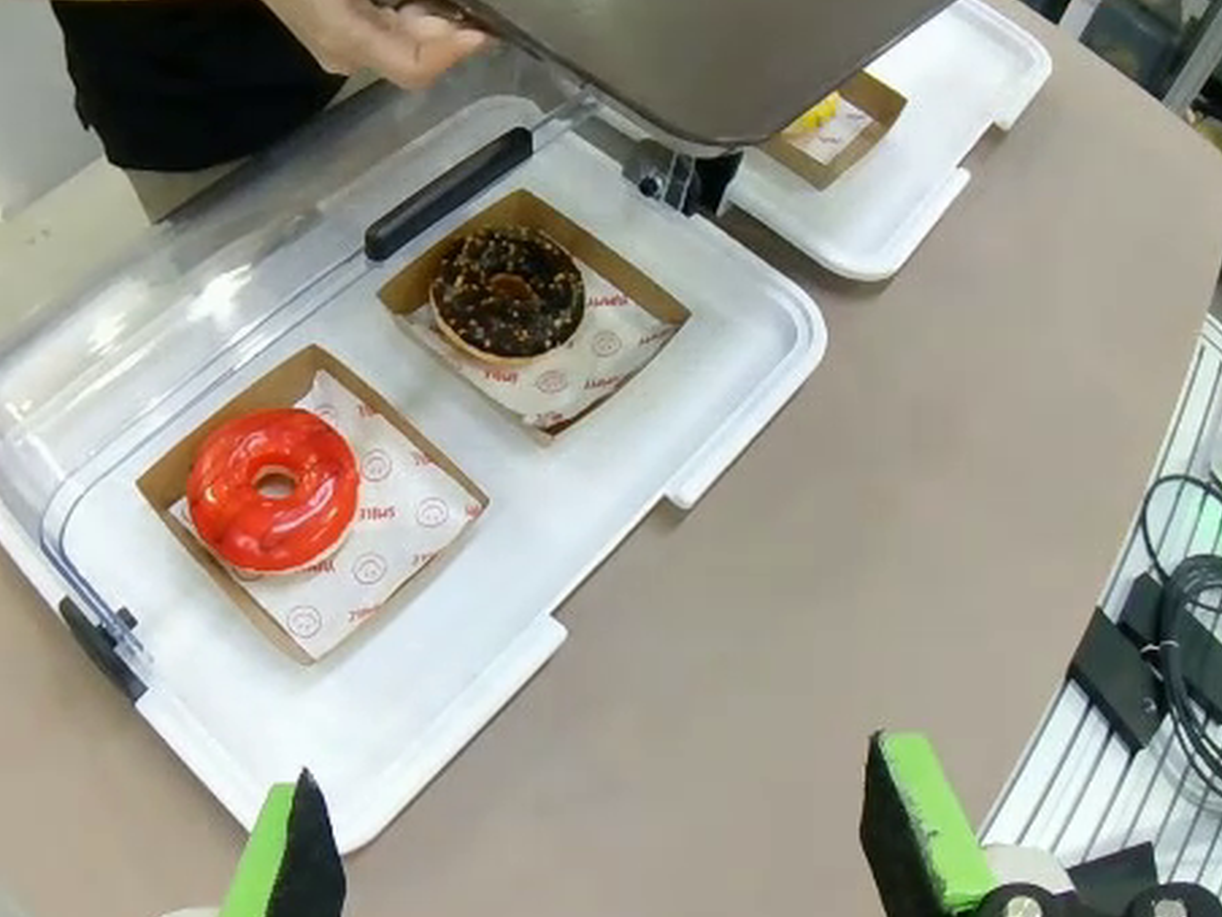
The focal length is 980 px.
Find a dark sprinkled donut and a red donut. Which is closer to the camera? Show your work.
Dark sprinkled donut: pixel (506, 288), depth ≈ 57.1 cm
Red donut: pixel (285, 450), depth ≈ 50.5 cm
Comparison: 50.5 < 57.1
Closer: red donut
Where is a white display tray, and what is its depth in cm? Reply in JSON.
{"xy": [377, 715], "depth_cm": 48.1}
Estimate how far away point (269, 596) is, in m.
0.500
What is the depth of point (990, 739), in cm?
51.1
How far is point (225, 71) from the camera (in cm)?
67.0
